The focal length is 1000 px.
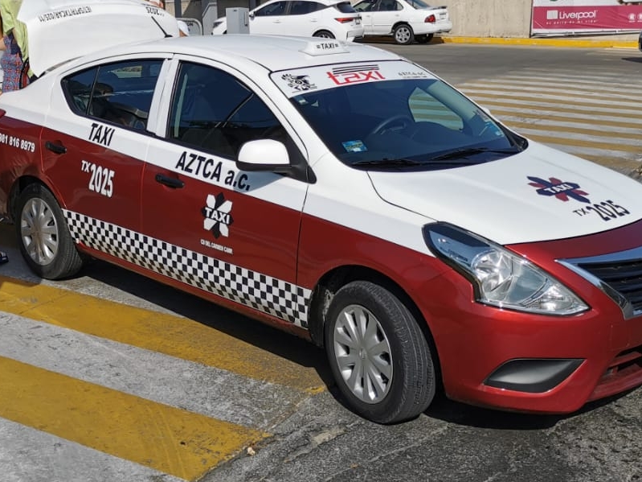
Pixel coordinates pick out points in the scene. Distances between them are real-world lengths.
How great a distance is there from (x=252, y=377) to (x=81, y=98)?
2.25m

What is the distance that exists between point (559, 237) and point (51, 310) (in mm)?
3321

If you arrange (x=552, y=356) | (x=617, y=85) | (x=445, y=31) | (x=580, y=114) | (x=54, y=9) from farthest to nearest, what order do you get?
1. (x=445, y=31)
2. (x=617, y=85)
3. (x=580, y=114)
4. (x=54, y=9)
5. (x=552, y=356)

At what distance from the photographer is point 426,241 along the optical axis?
14.9ft

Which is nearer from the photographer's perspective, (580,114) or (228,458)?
(228,458)

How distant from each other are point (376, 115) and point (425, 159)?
0.43 metres

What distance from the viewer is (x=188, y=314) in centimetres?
638

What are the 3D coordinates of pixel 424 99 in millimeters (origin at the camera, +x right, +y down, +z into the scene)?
(596, -823, 5896)

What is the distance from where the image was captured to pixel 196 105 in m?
5.68

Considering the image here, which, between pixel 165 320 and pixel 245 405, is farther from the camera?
pixel 165 320

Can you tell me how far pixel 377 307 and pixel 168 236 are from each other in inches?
60.7

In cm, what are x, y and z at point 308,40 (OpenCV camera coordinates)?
(-8, -126, 632)

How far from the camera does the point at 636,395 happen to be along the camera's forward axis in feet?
17.4

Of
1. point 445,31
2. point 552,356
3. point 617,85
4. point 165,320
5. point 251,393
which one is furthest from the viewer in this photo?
point 445,31

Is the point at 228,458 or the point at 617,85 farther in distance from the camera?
the point at 617,85

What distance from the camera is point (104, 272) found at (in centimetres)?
709

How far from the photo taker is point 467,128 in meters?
5.83

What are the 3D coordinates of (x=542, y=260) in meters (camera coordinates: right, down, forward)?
(0.94, 0.08, 4.43)

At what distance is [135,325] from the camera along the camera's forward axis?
6.13m

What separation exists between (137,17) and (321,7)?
65.1 ft

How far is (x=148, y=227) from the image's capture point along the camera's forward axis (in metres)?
5.77

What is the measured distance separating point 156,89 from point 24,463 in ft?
7.91

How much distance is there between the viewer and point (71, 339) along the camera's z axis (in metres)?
5.87
